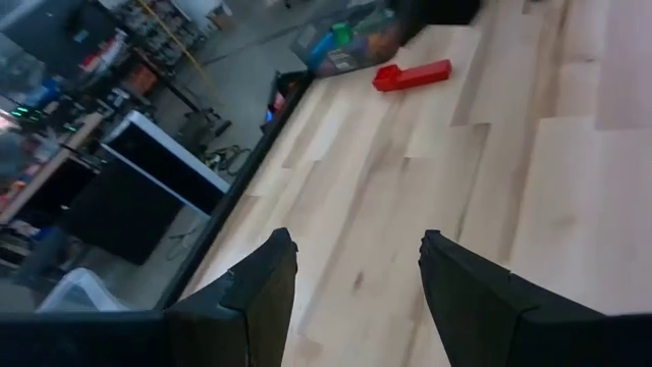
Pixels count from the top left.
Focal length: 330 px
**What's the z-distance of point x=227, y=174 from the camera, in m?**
2.521

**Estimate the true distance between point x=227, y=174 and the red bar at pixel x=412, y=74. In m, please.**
2.253

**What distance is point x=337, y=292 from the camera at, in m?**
0.331

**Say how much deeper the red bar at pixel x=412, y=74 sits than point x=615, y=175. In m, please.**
0.200

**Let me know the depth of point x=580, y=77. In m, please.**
0.318

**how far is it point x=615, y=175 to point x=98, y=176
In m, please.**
2.794

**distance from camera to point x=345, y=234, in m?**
0.370

